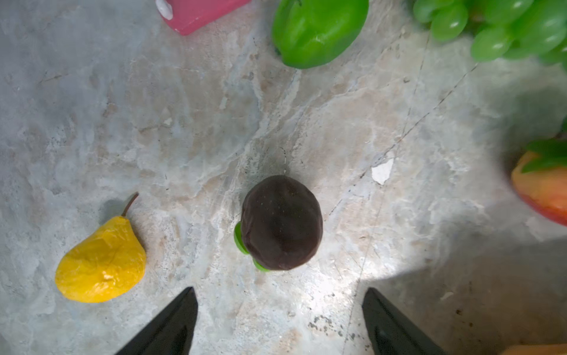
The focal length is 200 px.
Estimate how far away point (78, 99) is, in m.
0.19
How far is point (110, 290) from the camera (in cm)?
15.8
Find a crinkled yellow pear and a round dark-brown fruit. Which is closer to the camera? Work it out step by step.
Crinkled yellow pear: at (101, 261), depth ≈ 15.6 cm
Round dark-brown fruit: at (281, 222), depth ≈ 12.2 cm
Comparison: 12.2 < 15.6
Closer: round dark-brown fruit
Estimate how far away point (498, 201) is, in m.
0.15
